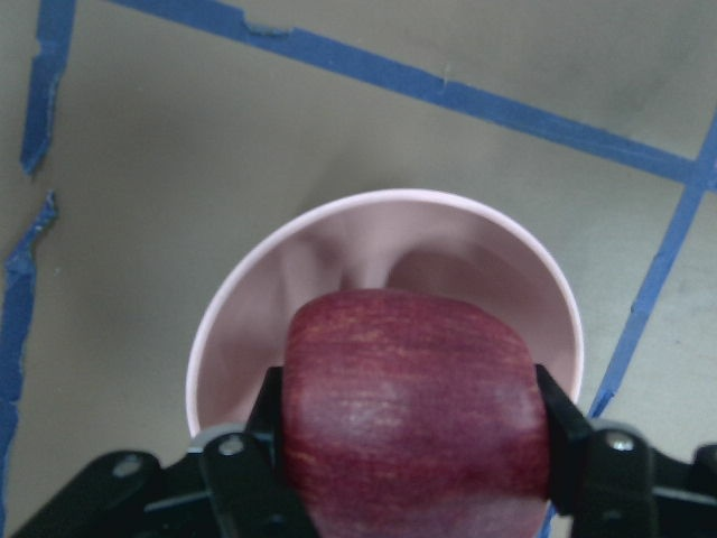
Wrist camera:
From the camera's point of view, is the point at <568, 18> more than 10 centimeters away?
yes
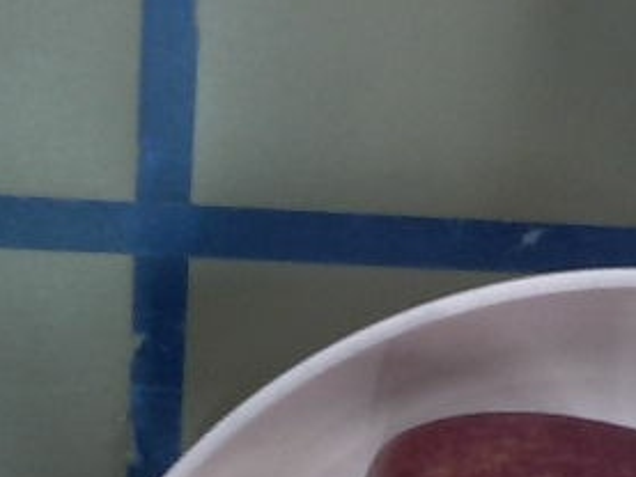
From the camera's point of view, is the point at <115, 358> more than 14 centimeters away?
yes
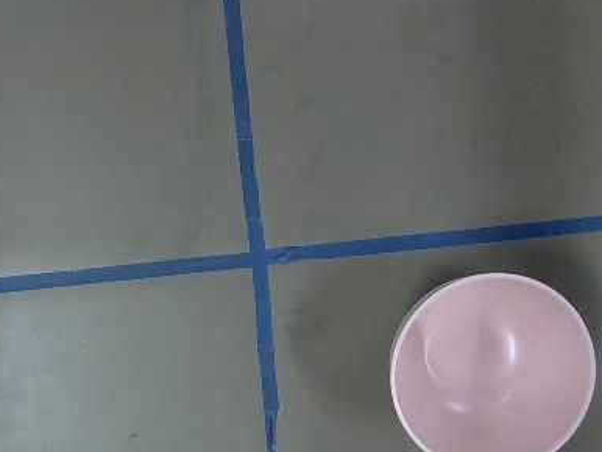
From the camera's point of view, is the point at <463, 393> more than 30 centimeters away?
yes
